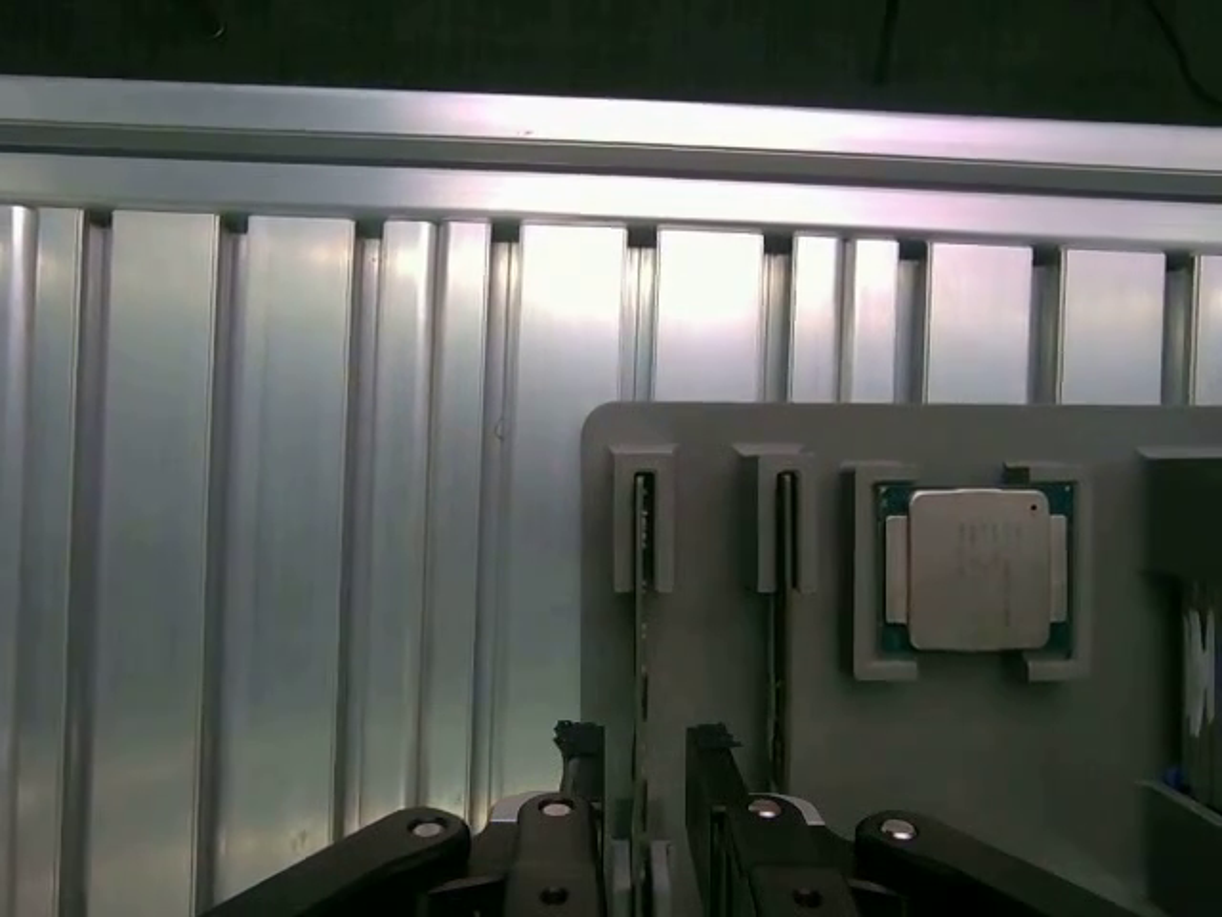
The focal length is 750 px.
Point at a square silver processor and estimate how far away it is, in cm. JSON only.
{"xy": [980, 570], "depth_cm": 19.8}
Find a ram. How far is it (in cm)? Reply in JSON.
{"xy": [644, 575], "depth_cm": 19.3}
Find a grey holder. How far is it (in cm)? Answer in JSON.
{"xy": [728, 440], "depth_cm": 21.2}
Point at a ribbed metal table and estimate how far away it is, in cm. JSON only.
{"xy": [289, 535], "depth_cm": 21.8}
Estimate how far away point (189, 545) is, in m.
0.217
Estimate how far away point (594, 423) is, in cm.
21.2
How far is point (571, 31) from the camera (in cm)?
107.9
